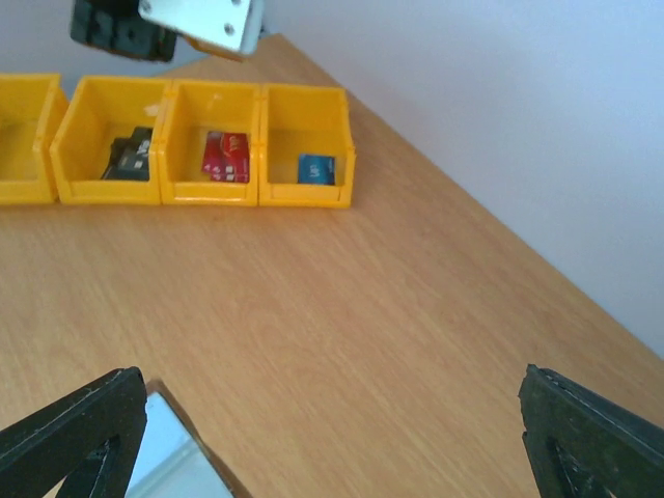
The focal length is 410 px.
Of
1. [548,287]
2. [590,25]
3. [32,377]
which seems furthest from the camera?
[548,287]

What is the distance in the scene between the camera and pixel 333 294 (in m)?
0.499

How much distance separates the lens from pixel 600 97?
0.407m

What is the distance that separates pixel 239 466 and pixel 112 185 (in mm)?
354

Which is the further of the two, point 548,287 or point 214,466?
point 548,287

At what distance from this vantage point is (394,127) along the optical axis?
0.665 meters

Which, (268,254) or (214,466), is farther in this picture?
(268,254)

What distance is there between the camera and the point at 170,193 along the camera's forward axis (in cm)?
50.5

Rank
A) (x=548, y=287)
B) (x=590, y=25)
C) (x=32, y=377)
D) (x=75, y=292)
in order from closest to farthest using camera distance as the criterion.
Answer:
(x=590, y=25), (x=32, y=377), (x=75, y=292), (x=548, y=287)

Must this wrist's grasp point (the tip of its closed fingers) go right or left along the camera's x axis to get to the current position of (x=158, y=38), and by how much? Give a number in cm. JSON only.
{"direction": "left", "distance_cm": 11.9}

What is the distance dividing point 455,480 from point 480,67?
18.26 inches

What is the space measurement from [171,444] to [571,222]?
1.694 feet

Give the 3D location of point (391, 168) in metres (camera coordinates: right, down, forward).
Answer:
(0.095, -0.118, 0.620)

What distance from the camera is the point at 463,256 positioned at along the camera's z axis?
1.800ft

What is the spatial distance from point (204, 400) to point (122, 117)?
1.401 feet

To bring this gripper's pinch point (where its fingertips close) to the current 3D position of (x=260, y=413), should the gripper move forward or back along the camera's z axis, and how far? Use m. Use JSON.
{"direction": "forward", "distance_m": 0.323}

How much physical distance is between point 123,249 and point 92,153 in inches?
6.11

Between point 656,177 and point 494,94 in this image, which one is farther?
point 494,94

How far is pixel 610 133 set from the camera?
416 mm

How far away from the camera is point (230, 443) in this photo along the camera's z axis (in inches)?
15.79

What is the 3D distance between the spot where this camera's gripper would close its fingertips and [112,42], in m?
0.297

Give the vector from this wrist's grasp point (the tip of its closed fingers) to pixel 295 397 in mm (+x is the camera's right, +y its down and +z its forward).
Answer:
(-36, 127, 335)

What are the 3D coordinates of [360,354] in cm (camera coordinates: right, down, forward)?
(3.6, 12.3, 46.3)

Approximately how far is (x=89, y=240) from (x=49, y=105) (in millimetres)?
179

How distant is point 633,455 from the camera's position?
0.198ft

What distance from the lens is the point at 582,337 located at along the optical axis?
1.649 ft

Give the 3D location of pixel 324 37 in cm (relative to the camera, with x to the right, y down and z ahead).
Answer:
(-0.8, -35.4, 69.0)
